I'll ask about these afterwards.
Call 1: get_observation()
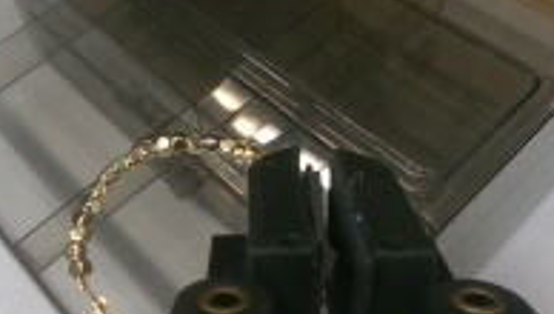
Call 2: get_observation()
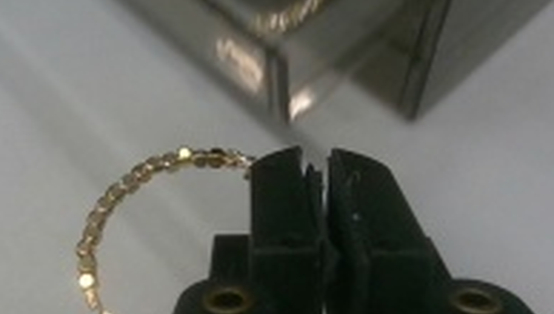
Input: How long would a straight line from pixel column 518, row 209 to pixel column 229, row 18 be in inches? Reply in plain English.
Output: Measured point to point, pixel column 518, row 209 and pixel column 229, row 18 are 5.6in apart.
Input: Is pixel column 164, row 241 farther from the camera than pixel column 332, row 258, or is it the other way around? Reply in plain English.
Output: When pixel column 164, row 241 and pixel column 332, row 258 are compared by camera distance, the farther is pixel column 164, row 241.
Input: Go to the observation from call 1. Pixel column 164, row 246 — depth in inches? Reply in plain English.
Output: The camera sees pixel column 164, row 246 at a depth of 10.2in.
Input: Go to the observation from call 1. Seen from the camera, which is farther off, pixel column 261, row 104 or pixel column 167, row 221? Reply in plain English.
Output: Comparing pixel column 261, row 104 with pixel column 167, row 221, the object at greater depth is pixel column 167, row 221.
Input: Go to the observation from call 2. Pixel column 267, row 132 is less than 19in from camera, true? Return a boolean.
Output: True
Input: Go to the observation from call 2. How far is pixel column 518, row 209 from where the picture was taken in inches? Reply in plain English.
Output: Seen from the camera, pixel column 518, row 209 lies at a depth of 9.6in.
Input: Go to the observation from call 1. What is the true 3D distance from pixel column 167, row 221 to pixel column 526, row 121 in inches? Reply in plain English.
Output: Pixel column 526, row 121 lies at a distance from pixel column 167, row 221 of about 6.3in.
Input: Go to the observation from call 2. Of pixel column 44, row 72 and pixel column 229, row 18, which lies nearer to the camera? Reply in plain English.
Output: From the camera's viewpoint, the closer of pixel column 44, row 72 and pixel column 229, row 18 is pixel column 229, row 18.
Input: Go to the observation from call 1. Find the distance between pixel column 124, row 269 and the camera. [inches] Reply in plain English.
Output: Pixel column 124, row 269 appears at a camera distance of 10.0in.
